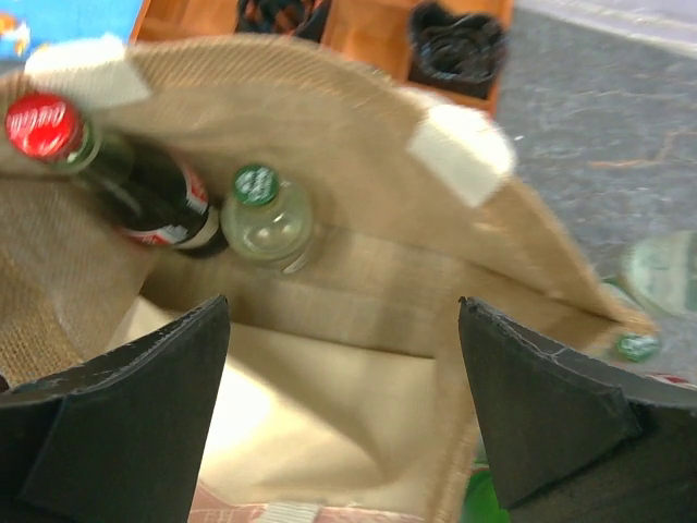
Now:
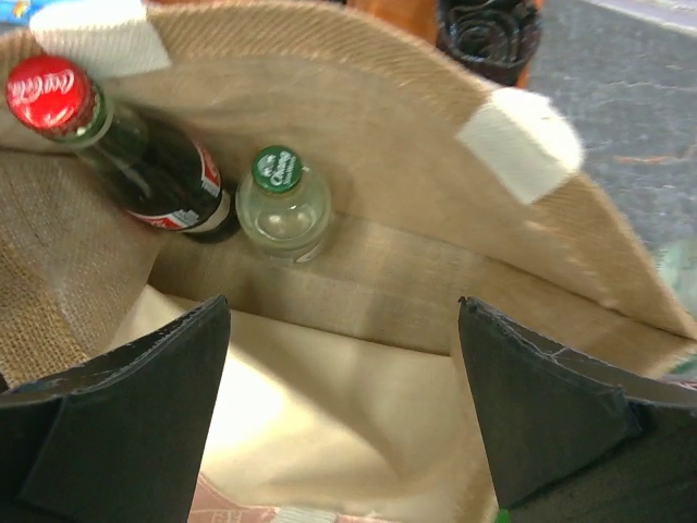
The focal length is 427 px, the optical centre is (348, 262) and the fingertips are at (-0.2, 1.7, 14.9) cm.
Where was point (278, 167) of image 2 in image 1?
[257, 183]
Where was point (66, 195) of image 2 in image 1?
[62, 215]
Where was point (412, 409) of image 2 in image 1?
[397, 410]
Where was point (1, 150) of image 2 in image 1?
[2, 177]
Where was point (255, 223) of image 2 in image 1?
[241, 237]
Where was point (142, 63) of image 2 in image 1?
[125, 95]
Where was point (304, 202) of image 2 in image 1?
[285, 215]
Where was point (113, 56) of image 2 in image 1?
[99, 90]
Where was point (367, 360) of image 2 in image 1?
[354, 364]
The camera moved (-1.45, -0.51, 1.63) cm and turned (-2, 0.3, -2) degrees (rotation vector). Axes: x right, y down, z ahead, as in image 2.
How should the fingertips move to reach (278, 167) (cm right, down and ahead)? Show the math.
Same point in image 1: (257, 183)
Lens distortion: small
Corrected for the turn = (257, 183) rotated by (2, -0.3, 2) degrees = (257, 164)
Parallax in x = 257 − 278 = -21 px
Pixels from centre = 257 − 348 = -91 px
Depth = (focal length × move right − pixels from centre × move ahead) ÷ parallax = (427 × (-1.45) − (-91) × 1.63) ÷ (-21) = (-619.15 − (-148.33)) ÷ (-21) = -470.82 ÷ (-21) = 22.4 cm
Right of the camera = (x − centre x) × depth ÷ focal length = (278 − 348) × 22.4 ÷ 427 = -3.7 cm
Down from the camera = (y − centre y) × depth ÷ focal length = (167 − 262) × 22.4 ÷ 427 = -5.0 cm
From the fingertips = (right, down, depth) − fingertips = (-3.7, -5.0, 22.4) − (-0.2, 1.7, 14.9) = (-3.5, -6.7, 7.5) cm
Is that point where the fingertips would close? no
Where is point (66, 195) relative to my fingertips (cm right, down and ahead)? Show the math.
Same point in image 1: (62, 215)
Lens distortion: small
Corrected for the turn = (62, 215) rotated by (2, -0.3, 2) degrees = (59, 190)
Parallax in x = 59 − 66 = -7 px, too small to triangulate
Depth ≈ 20.2 cm
Right of the camera ≈ -13.5 cm
Down from the camera ≈ -3.2 cm
From the fingertips = (right, down, depth) − fingertips = (-13.5, -3.2, 20.2) − (-0.2, 1.7, 14.9) = (-13.3, -4.9, 5.3) cm
Is that point where the fingertips would close? no
